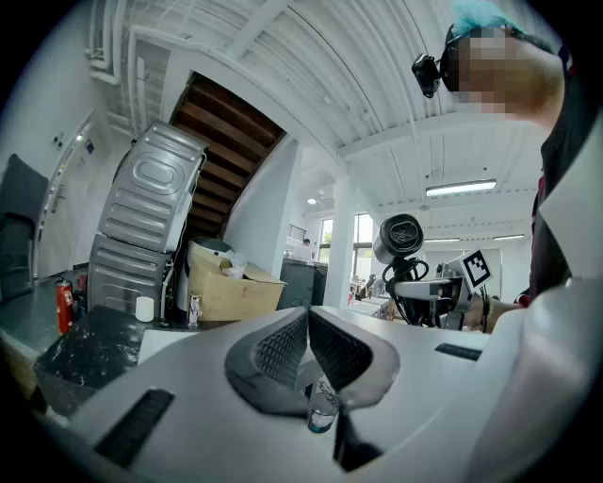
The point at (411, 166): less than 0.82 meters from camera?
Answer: Nope
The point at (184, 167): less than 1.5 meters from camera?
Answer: Yep
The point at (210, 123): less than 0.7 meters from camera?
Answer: Nope
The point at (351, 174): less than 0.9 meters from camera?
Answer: Nope
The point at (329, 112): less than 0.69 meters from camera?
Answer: Nope
